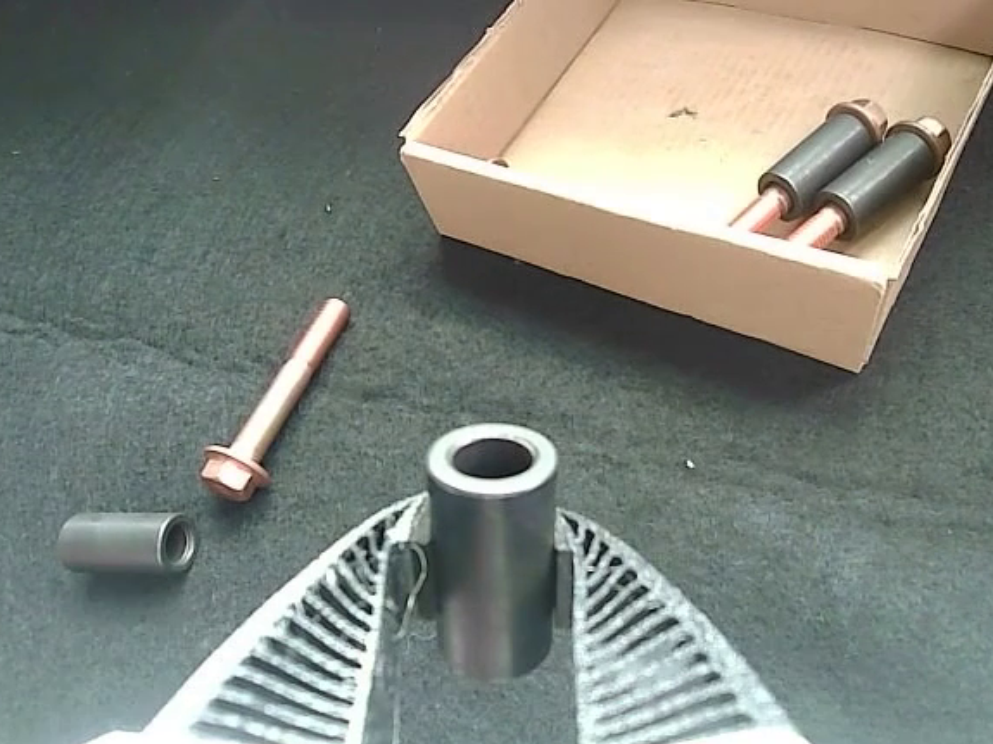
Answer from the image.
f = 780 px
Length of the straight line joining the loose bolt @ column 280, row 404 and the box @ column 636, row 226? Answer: 12.6 centimeters
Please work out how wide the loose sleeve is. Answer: 1.8 centimeters
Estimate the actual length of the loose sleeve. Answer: 4.2 centimeters
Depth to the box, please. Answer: 23.0 centimeters
